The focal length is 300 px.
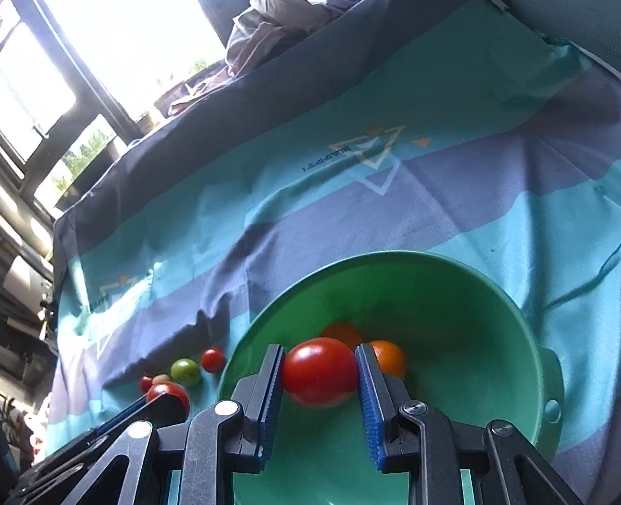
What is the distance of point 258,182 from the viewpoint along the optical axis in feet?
1.743

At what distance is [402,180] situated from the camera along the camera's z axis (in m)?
0.369

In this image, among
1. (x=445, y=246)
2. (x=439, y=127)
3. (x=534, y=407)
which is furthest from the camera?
(x=439, y=127)

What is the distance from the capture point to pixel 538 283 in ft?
0.647

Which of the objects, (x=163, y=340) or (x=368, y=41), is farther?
(x=368, y=41)

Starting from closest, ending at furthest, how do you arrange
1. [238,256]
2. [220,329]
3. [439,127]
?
[220,329] → [238,256] → [439,127]

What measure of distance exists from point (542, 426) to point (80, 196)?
1.711m

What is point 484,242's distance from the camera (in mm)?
257

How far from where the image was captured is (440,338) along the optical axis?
0.661 ft

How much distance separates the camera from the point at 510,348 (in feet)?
0.441

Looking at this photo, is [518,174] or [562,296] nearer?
[562,296]

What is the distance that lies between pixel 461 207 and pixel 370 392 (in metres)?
0.280

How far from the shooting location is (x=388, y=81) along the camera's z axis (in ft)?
1.542

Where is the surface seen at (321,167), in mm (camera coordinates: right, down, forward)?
(17, -137, 462)

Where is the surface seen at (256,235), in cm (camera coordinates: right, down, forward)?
(-7.6, -2.4, 41.0)

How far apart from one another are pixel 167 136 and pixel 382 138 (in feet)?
1.445

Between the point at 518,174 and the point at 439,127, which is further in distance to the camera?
the point at 439,127

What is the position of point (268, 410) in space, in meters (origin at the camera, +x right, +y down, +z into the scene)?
(-0.013, 0.046, 0.077)

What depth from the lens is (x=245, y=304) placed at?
300 mm

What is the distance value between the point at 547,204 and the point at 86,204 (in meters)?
0.897

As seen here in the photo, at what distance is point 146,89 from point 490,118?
1.331m

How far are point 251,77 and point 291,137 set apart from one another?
0.156m

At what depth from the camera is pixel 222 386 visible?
18.8 cm
